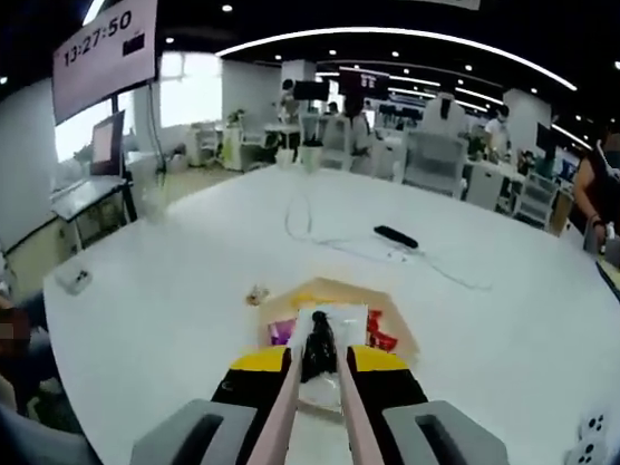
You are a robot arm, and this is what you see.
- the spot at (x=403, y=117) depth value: 5.05 m
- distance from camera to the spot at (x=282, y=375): 0.08 m
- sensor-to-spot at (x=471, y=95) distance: 4.10 m
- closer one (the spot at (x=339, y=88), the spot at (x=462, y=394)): the spot at (x=462, y=394)
